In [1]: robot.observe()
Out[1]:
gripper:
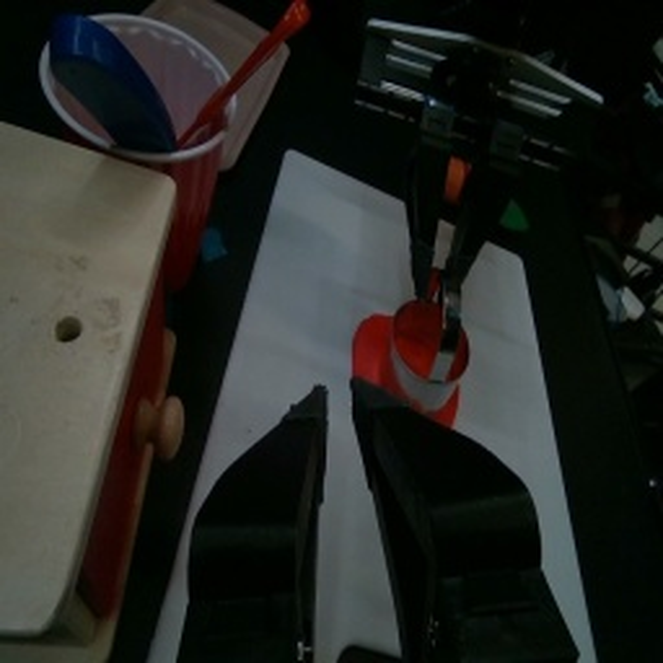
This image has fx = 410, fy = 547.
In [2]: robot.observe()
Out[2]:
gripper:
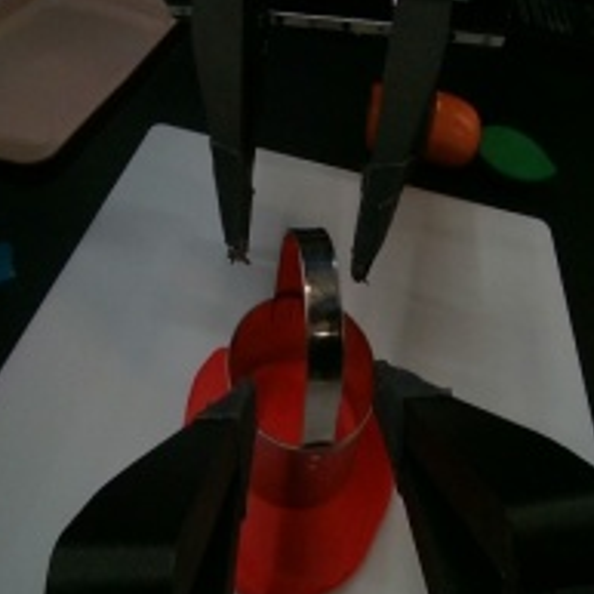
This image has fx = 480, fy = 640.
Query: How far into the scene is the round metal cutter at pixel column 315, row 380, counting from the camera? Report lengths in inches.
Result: 5.9 inches
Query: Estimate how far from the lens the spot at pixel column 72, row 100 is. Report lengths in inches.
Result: 13.7 inches
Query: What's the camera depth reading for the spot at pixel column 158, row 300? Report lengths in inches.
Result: 9.9 inches
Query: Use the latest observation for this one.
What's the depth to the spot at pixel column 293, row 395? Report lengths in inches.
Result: 8.3 inches
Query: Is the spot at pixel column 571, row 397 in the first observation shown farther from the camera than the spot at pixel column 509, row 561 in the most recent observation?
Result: yes
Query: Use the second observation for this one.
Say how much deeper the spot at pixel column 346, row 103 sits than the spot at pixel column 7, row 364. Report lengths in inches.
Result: 6.4 inches
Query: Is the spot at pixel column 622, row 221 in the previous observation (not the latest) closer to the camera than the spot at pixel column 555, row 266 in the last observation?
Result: no
